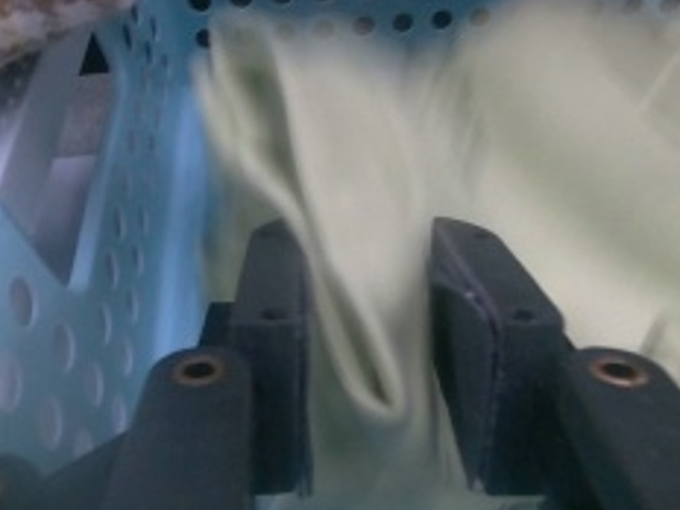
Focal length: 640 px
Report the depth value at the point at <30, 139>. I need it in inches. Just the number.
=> 4.7
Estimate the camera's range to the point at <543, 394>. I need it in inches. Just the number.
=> 3.0
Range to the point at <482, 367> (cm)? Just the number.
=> 7.8
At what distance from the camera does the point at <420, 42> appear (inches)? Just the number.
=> 9.6
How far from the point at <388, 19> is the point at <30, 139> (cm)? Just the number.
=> 15.9
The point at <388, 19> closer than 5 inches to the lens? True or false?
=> False
